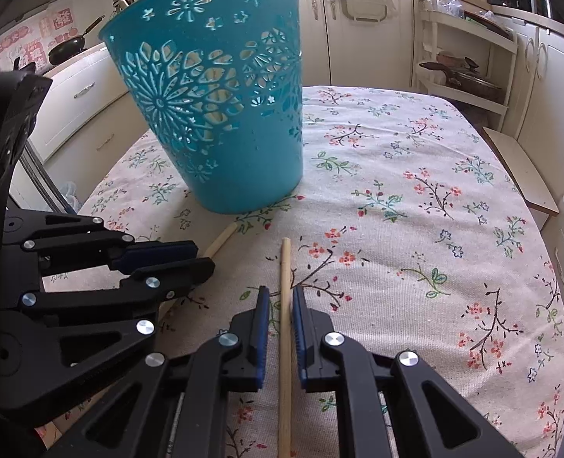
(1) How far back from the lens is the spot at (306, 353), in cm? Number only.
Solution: 7
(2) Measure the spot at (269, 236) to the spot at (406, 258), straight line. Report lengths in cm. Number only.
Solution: 9
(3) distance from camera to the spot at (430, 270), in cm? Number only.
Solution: 12
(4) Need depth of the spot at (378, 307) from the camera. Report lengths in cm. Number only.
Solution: 11
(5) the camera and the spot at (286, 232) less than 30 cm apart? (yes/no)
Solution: yes
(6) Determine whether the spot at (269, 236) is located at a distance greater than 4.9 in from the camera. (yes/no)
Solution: yes
